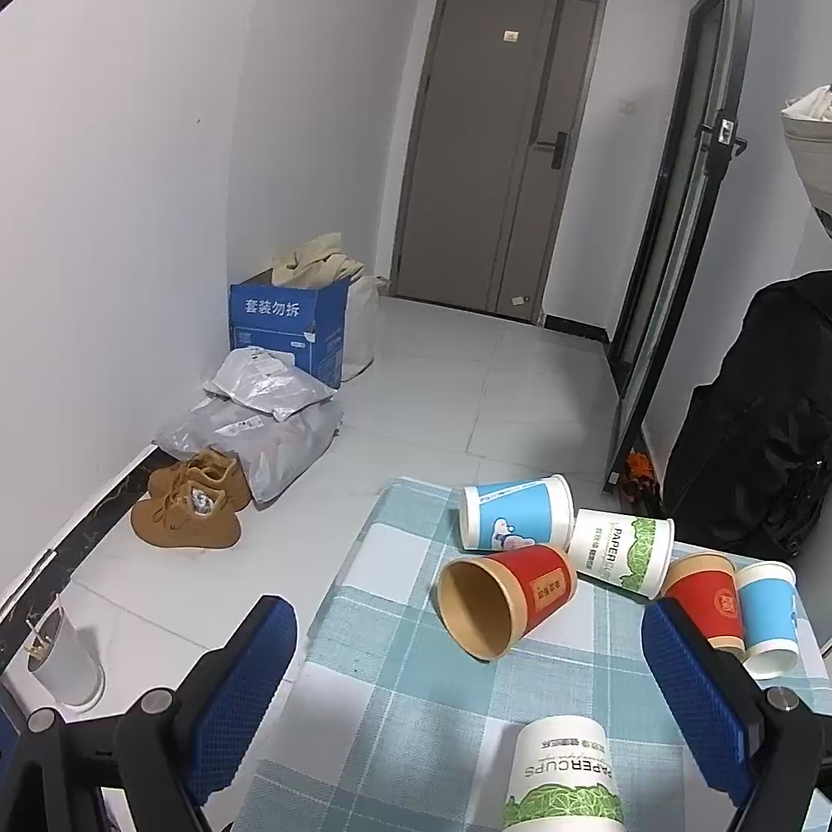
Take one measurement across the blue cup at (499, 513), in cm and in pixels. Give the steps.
Real size: about 8.8 cm
Edges: (459, 513), (573, 513)
Size in the image = 573 - 459 = 114 px
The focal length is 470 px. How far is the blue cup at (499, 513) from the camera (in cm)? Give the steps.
Distance from the camera = focal length * real size / size in the image = 470 * 8.8 / 114 = 36.3 cm
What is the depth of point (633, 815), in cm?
21.2
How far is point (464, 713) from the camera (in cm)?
26.2
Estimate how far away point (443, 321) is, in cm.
217.7
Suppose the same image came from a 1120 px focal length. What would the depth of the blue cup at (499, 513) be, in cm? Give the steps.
Distance from the camera = focal length * real size / size in the image = 1120 * 8.8 / 114 = 86.5 cm
